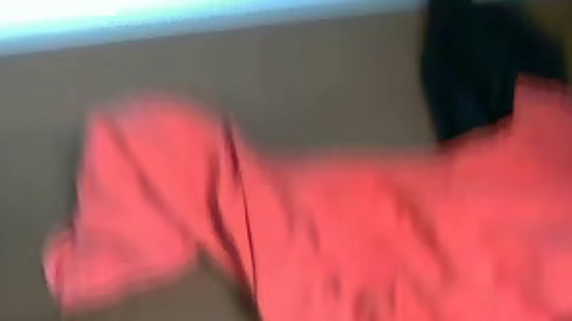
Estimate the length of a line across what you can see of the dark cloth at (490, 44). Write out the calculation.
Real span: about 12.6 cm
Opposite edges: (422, 71), (535, 27)
Apparent span = sqrt((535 - 422)^2 + (71 - 27)^2) = 121 px
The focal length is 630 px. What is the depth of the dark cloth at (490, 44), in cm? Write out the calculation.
Depth = focal length * real span / apparent span = 630 * 12.6 / 121 = 65.6 cm
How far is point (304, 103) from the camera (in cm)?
61.5
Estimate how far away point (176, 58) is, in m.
0.669
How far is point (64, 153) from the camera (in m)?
0.583
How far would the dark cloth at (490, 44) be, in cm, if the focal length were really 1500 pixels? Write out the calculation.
Depth = focal length * real span / apparent span = 1500 * 12.6 / 121 = 156.2 cm
